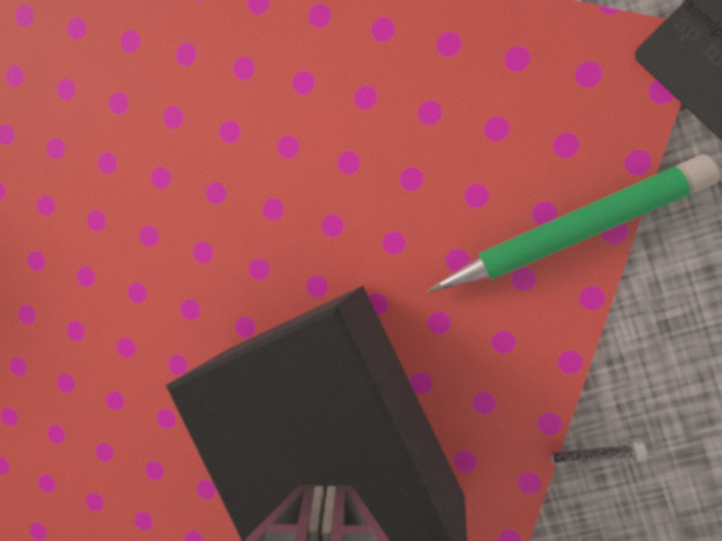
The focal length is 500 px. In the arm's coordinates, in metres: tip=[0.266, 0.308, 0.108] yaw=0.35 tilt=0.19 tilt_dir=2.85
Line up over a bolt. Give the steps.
Bolt: pixel (604, 453)
Where the gripper would land: (338, 478)
Error right in the image ≈ 0.079 m
Error up in the image ≈ -0.004 m
Image right, in the arm's axes = (cos(yaw), sin(yaw)) = (cos(0.35), sin(0.35)) = (0.939, 0.343)
Image up, in the arm's axes = (-sin(yaw), cos(yaw)) = (-0.343, 0.939)
Move = error right × image right + error up × image up = 0.079 × (0.939, 0.343) + (-0.004) × (-0.343, 0.939) = (0.076, 0.023) m
Target = tip + move = (0.266, 0.308) + (0.076, 0.023) = (0.342, 0.331) m
Length of the move = √(0.076² + 0.023²) = 0.079 m
Lined up already (within 0.02 m)? 0.079 ≥ 0.02, so no
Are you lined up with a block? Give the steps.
Block: pixel (320, 424)
Where the gripper would land: (338, 478)
Error right in the image ≈ -0.004 m
Error up in the image ≈ 0.014 m
Image right, in the arm's axes = (cos(yaw), sin(yaw)) = (cos(0.35), sin(0.35)) = (0.939, 0.343)
Image up, in the arm's axes = (-sin(yaw), cos(yaw)) = (-0.343, 0.939)
Move = error right × image right + error up × image up = -0.004 × (0.939, 0.343) + 0.014 × (-0.343, 0.939) = (-0.009, 0.012) m
Target = tip + move = (0.266, 0.308) + (-0.009, 0.012) = (0.257, 0.320) m
Length of the move = √((-0.009)² + 0.012²) = 0.015 m
Lined up (within 0.02 m)? 0.015 < 0.02, so yes
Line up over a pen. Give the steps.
Pen: pixel (587, 221)
Where the gripper would land: (338, 478)
Error right in the image ≈ 0.069 m
Error up in the image ≈ 0.070 m
Image right, in the arm's axes = (cos(yaw), sin(yaw)) = (cos(0.35), sin(0.35)) = (0.939, 0.343)
Image up, in the arm's axes = (-sin(yaw), cos(yaw)) = (-0.343, 0.939)
Move = error right × image right + error up × image up = 0.069 × (0.939, 0.343) + 0.070 × (-0.343, 0.939) = (0.041, 0.089) m
Target = tip + move = (0.266, 0.308) + (0.041, 0.089) = (0.307, 0.397) m
Length of the move = √(0.041² + 0.089²) = 0.098 m
Lined up already (within 0.02 m)? 0.098 ≥ 0.02, so no
